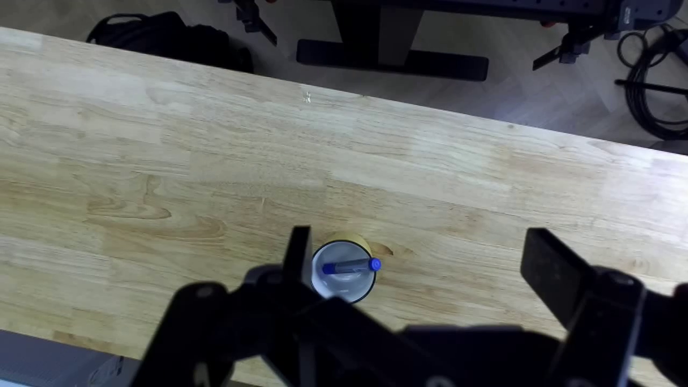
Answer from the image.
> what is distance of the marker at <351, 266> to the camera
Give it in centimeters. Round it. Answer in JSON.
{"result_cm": 57}
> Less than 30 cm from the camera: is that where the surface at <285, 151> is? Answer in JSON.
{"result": false}
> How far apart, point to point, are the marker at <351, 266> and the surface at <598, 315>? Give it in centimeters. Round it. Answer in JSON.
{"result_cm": 48}
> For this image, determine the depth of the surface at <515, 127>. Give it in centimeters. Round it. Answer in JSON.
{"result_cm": 60}
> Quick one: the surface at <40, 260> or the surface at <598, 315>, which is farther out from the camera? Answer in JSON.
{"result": "surface at <40, 260>"}
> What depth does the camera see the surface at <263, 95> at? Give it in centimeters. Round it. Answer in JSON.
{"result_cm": 62}
